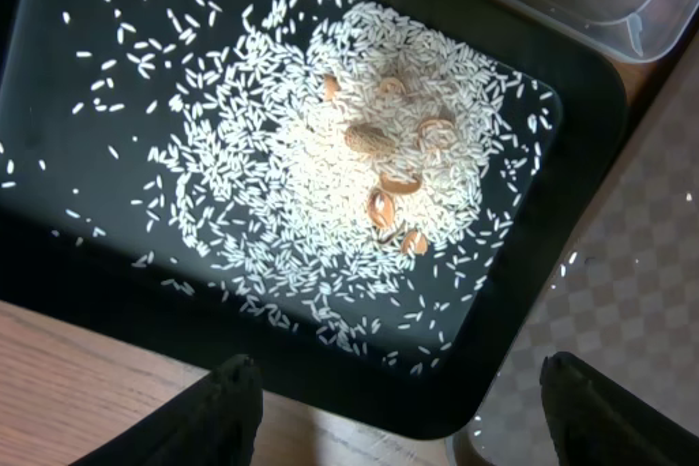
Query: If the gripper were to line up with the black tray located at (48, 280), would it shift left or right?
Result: Pretty sure it's left.
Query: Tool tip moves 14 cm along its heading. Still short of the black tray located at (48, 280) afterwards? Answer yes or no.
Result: no
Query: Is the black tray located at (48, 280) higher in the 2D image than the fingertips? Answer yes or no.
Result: Yes.
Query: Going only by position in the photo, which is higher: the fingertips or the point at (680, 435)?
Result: The fingertips are higher in the photo.
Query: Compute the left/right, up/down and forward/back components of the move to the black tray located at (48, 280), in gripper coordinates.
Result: Move the gripper 15.8 cm left, 3.9 cm down and 9.5 cm forward.
